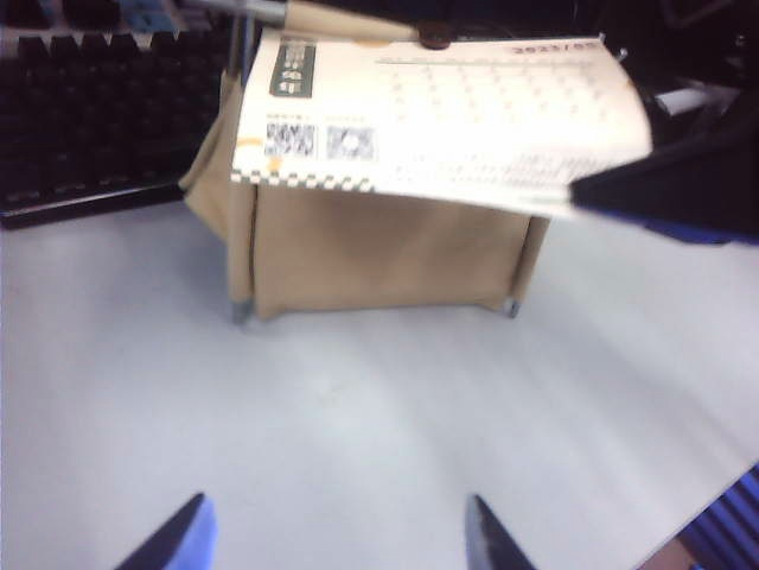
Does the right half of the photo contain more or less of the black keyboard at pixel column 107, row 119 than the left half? less
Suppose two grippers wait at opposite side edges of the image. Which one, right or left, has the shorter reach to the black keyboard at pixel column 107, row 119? left
